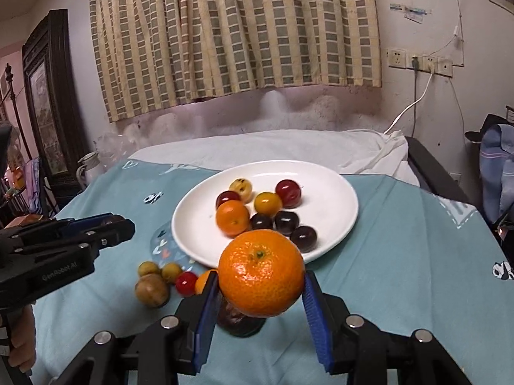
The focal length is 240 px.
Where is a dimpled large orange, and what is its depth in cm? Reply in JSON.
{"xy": [261, 270], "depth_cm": 10.4}
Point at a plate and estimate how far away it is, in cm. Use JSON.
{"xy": [329, 202], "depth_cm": 33.5}
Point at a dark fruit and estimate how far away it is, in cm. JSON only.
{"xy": [286, 221], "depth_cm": 28.9}
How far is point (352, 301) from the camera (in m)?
0.20
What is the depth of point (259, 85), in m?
0.94
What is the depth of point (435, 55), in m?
0.67
